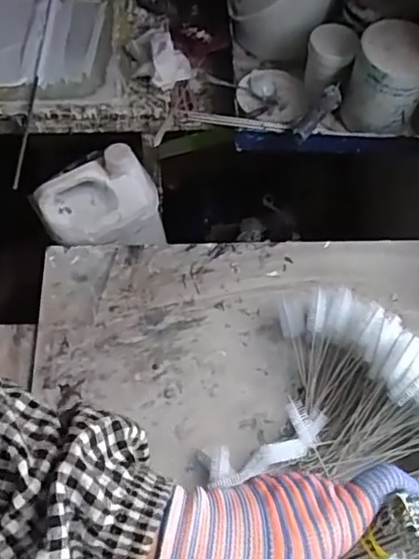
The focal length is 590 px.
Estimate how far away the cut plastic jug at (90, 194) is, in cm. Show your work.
Opposite edges: (30, 196), (159, 196)
Real size ≈ 22.2 cm
Apparent size = 159 − 30 = 129 px
Depth = focal length × real size / apparent size = 590 × 22.2 / 129 = 101.5 cm
